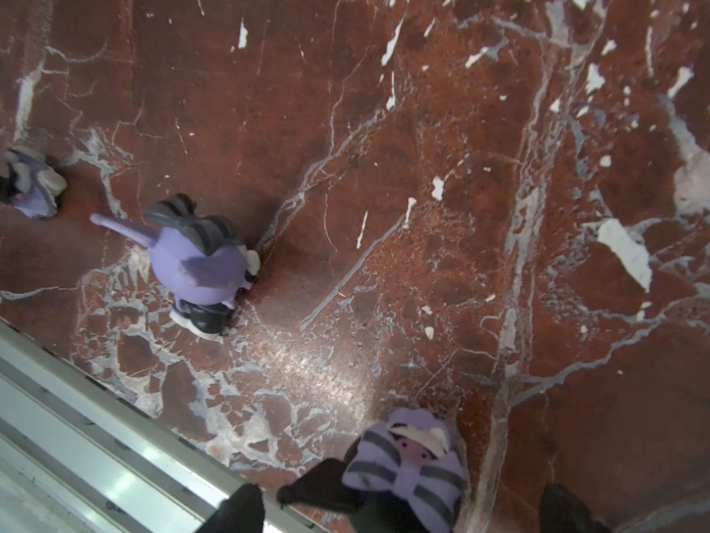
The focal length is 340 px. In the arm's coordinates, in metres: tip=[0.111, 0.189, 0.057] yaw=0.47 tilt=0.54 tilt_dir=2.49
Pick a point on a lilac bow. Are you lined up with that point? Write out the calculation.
Lilac bow: pixel (407, 472)
Where the gripper would land: (405, 474)
Offset right in the picture ≈ 0.001 m
Offset up in the picture ≈ 0.000 m
Picture right, in the arm's axes = (cos(yaw), sin(yaw)) = (cos(0.47), sin(0.47)) = (0.892, 0.453)
Picture up, in the arm's axes = (-sin(yaw), cos(yaw)) = (-0.453, 0.892)
Move = offset right × picture right + offset up × picture up = 0.001 × (0.892, 0.453) + 0.000 × (-0.453, 0.892) = (0.001, 0.000) m
Target = tip + move = (0.111, 0.189) + (0.001, 0.000) = (0.112, 0.189) m
Length of the move = √(0.001² + 0.000²) = 0.001 m
Lined up (within 0.02 m)? 0.001 < 0.02, so yes
